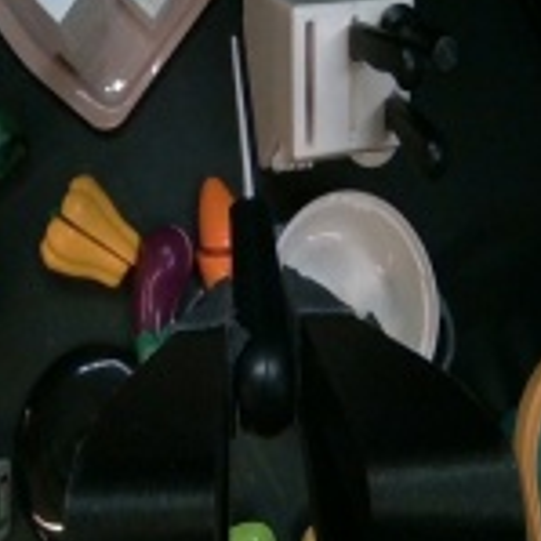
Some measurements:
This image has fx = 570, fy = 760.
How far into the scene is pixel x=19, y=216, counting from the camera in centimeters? 40.3cm
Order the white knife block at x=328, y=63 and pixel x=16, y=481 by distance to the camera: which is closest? The white knife block at x=328, y=63
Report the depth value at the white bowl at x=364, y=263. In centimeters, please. 44.0cm
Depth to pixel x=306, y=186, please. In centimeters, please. 44.7cm
